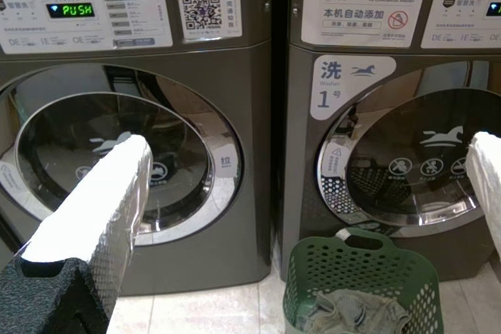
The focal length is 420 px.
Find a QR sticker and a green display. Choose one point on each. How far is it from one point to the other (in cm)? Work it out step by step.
QR sticker: pixel (210, 6), depth ≈ 69.9 cm
Green display: pixel (61, 11), depth ≈ 66.9 cm
Offset in the image plane ≈ 23.5 cm
Depth offset = 69.9 - 66.9 = 3.0 cm
Distance = √(offset in the image plane² + depth offset²) = √(23.5² + 3.0²) = 23.7 cm
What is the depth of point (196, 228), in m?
1.11
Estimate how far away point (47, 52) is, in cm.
71.9
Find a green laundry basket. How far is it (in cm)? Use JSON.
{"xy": [365, 265], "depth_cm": 117.7}
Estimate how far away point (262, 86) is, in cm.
84.2
